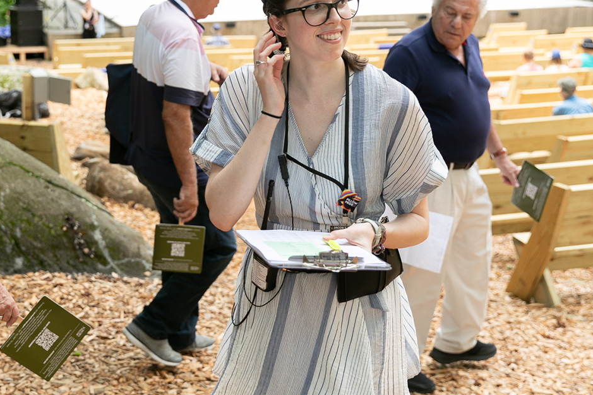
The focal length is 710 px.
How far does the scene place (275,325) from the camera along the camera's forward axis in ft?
6.04

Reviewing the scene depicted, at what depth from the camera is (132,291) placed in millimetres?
4075

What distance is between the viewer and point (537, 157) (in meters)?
5.31

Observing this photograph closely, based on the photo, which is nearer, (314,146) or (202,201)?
(314,146)

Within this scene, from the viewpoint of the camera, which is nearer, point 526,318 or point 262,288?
point 262,288

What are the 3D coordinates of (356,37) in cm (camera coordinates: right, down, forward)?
(132, -351, 1558)

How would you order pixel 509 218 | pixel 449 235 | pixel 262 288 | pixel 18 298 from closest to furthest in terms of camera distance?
1. pixel 262 288
2. pixel 449 235
3. pixel 18 298
4. pixel 509 218

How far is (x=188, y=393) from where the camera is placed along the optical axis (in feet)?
10.6

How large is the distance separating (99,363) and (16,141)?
237 centimetres

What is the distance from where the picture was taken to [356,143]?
71.4 inches

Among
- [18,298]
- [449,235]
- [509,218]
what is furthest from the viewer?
[509,218]

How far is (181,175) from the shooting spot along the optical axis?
10.4 ft

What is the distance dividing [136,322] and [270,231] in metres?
1.83

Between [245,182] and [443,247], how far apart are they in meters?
1.68

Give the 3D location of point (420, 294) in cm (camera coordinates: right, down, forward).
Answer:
(58, 46, 336)

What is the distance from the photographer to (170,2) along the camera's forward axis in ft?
10.5

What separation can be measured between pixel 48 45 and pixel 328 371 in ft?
67.6

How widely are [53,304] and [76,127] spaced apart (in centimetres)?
632

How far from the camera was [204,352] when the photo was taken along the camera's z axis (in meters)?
3.63

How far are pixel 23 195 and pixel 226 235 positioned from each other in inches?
53.9

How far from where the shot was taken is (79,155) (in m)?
7.03

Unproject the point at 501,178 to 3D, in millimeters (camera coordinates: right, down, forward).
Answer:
(1379, -126, 4793)

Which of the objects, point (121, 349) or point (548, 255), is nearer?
point (121, 349)
